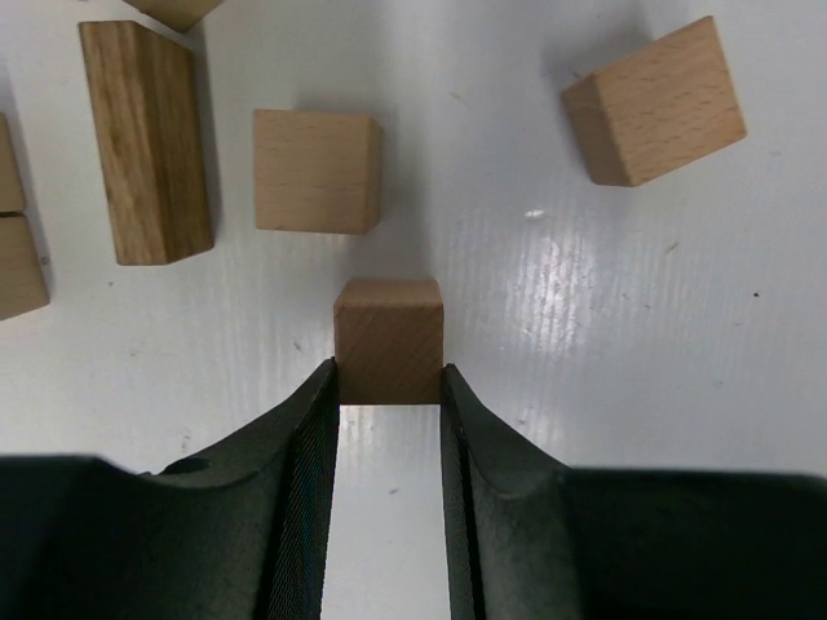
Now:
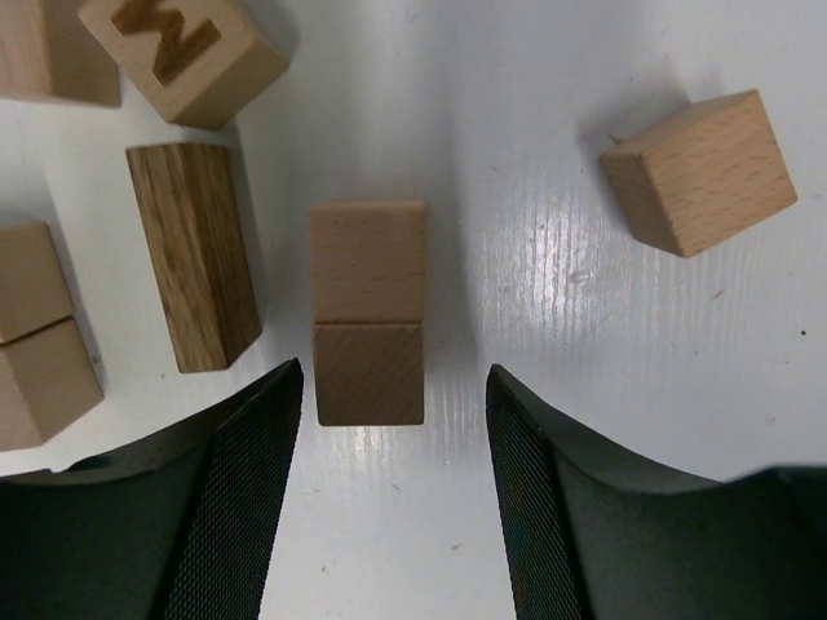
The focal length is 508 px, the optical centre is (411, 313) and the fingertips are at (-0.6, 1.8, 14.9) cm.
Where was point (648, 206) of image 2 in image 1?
[600, 133]
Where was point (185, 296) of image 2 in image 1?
[128, 182]
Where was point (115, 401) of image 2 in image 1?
[61, 306]
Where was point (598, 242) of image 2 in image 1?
[556, 181]
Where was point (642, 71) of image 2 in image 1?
[609, 8]
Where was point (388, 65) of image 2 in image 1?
out of view
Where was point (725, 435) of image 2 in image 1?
[672, 397]
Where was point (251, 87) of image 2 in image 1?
out of view
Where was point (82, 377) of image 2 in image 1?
[26, 277]
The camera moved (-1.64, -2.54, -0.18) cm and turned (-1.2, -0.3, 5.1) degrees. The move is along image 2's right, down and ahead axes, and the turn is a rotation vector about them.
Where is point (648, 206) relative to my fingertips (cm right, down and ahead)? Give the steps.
Same point in image 1: (600, 133)
Lens distortion: small
With the camera's turn undone = (600, 133) rotated by (1.2, 0.3, -5.1) degrees = (587, 104)
Disparity in y = 104 - 206 = -102 px
Pixels from centre = 104 - 313 = -209 px
Depth = (focal length * move down - pixels from centre * move ahead) / disparity = (508 * (-2.54) - (-209) * (-0.18)) / (-102) = (-1290.32 - 37.62) / (-102) = -1327.94 / (-102) = 13.0 cm
Right of the camera = (x - centre x) * depth / focal length = (648 - 411) * 13.0 / 508 = 6.1 cm
Down from the camera = (y - centre y) * depth / focal length = (206 - 313) * 13.0 / 508 = -2.7 cm
From the fingertips = (right, down, depth) - fingertips = (6.1, -2.7, 13.0) - (-0.6, 1.8, 14.9) = (6.7, -4.5, -1.9) cm
Between the fingers? no
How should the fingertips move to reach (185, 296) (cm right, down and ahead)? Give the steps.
Same point in image 1: (128, 182)
Lens distortion: small
With the camera's turn undone = (128, 182) rotated by (1.2, 0.3, -5.1) degrees = (119, 197)
Disparity in y = 197 - 296 = -99 px
Pixels from centre = 197 - 313 = -116 px
Depth = (focal length * move down - pixels from centre * move ahead) / disparity = (508 * (-2.54) - (-116) * (-0.18)) / (-99) = (-1290.32 - 20.88) / (-99) = -1311.2 / (-99) = 13.2 cm
Right of the camera = (x - centre x) * depth / focal length = (185 - 411) * 13.2 / 508 = -5.9 cm
Down from the camera = (y - centre y) * depth / focal length = (296 - 313) * 13.2 / 508 = -0.4 cm
From the fingertips = (right, down, depth) - fingertips = (-5.9, -0.4, 13.2) - (-0.6, 1.8, 14.9) = (-5.3, -2.2, -1.7) cm
Between the fingers? no
